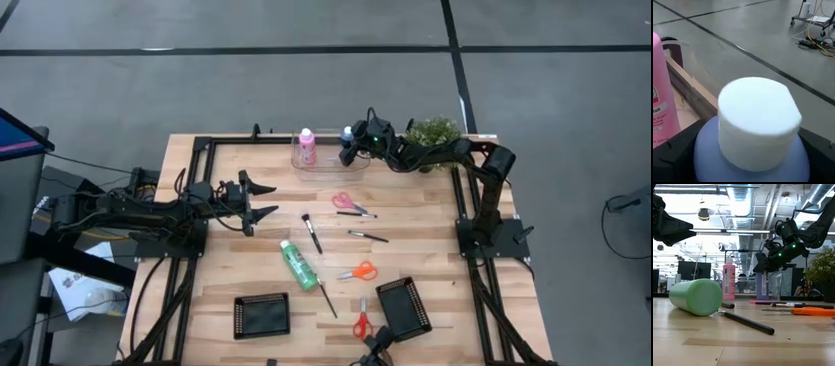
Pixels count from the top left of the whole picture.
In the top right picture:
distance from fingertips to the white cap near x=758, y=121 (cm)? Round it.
It measures 6 centimetres.
